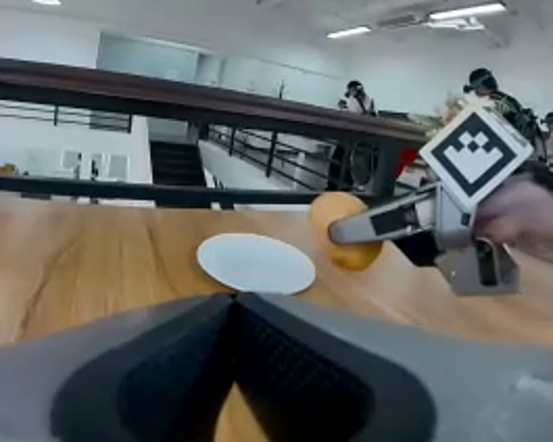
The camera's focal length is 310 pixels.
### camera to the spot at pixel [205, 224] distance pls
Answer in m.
0.54

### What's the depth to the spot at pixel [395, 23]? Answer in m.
4.56

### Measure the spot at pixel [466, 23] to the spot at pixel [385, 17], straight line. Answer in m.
1.61

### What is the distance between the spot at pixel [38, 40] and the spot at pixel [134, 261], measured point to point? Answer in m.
6.26

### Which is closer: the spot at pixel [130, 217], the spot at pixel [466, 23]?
spot at pixel [130, 217]

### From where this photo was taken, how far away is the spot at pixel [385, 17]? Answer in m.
4.80

